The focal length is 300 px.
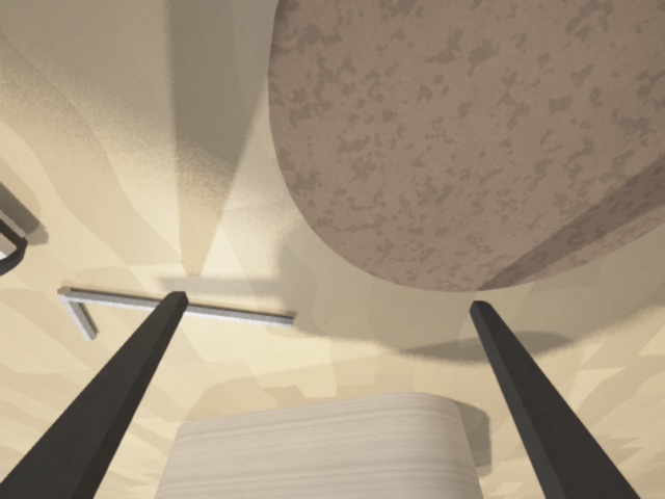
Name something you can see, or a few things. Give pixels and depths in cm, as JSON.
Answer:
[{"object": "coaster", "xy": [471, 133], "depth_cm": 6.3}, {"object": "hex key", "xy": [150, 304], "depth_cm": 10.4}]

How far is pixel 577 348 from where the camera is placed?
12.7 cm

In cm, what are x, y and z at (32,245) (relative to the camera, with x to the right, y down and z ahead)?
(-8.9, -0.1, 9.0)

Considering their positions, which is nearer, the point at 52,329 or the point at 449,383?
the point at 52,329

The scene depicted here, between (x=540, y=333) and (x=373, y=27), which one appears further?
(x=540, y=333)

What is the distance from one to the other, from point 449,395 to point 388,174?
0.456ft

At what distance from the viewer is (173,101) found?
63 mm

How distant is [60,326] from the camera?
0.12m

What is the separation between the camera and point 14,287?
0.338ft

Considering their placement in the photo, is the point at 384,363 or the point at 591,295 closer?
the point at 591,295

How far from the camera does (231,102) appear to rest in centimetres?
6.3

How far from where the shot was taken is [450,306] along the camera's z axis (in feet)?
0.36

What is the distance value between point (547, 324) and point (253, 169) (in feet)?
0.39

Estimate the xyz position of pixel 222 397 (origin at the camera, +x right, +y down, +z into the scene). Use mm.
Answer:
(-59, 80, 163)

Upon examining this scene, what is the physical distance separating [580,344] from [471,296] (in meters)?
0.06

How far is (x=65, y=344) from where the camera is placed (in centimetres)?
12.8

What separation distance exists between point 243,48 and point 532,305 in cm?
11.6

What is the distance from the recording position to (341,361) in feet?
0.45
